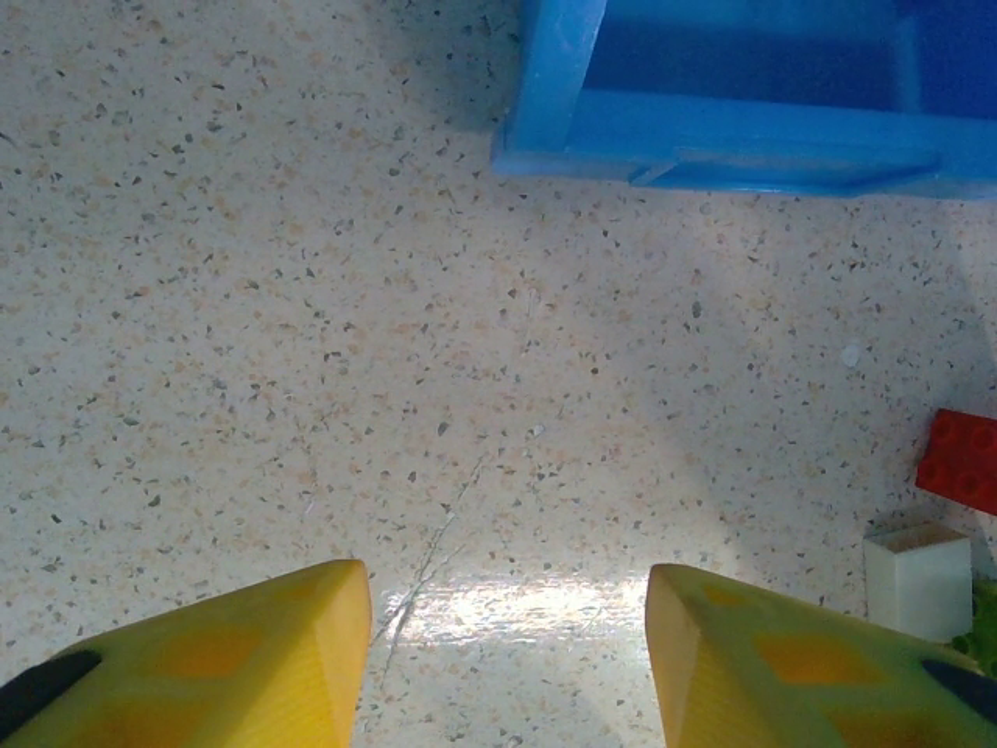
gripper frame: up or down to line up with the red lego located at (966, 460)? For pointing at the red lego located at (966, 460), the required vertical shift in the tool frame is down.
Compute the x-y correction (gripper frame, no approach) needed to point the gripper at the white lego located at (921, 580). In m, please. It's 0.151 m to the right and 0.094 m down in the gripper's frame.
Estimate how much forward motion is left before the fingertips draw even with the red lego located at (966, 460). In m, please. 0.110 m ahead.
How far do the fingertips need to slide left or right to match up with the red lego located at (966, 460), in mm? Best guess: 162 mm to the right.
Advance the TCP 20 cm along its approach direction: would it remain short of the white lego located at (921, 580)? no
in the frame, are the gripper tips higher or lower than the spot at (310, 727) In the frame, the gripper tips appear higher than the spot at (310, 727).
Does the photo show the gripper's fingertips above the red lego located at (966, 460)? No.
